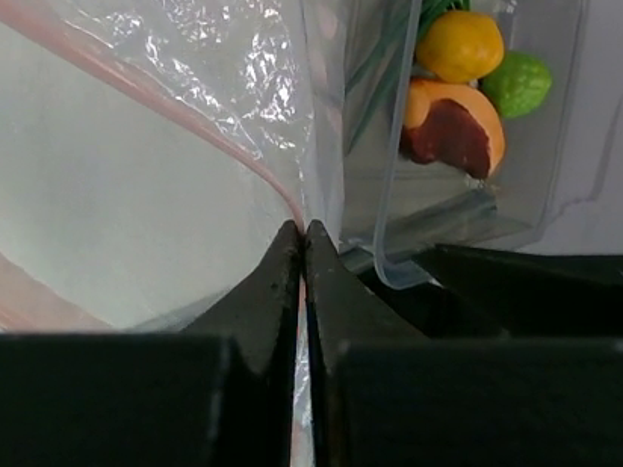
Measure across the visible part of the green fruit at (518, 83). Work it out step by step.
Real size ≈ 7.1 cm
Edge pixels: (496, 106), (541, 61)
Apparent size = sqrt((541 - 496)^2 + (106 - 61)^2) = 64 px
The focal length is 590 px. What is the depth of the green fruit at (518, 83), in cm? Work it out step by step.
Depth = focal length * real size / apparent size = 590 * 7.1 / 64 = 65.5 cm
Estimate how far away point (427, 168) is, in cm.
61.7
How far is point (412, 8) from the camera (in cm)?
37.1
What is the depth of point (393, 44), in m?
0.38
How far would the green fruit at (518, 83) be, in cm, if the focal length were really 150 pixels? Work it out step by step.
Depth = focal length * real size / apparent size = 150 * 7.1 / 64 = 16.6 cm
